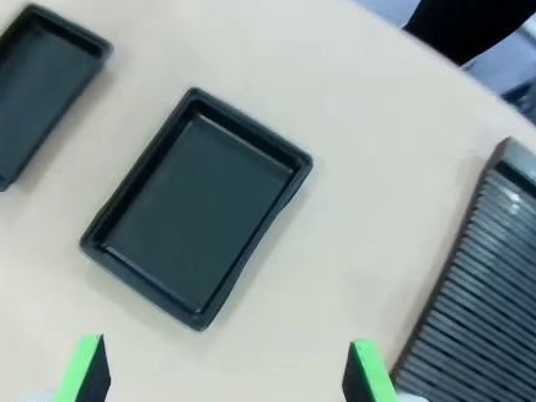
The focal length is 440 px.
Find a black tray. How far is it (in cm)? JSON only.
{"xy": [180, 229], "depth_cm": 41.4}
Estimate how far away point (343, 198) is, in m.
0.41
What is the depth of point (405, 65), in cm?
43.7
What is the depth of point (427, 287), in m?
0.40
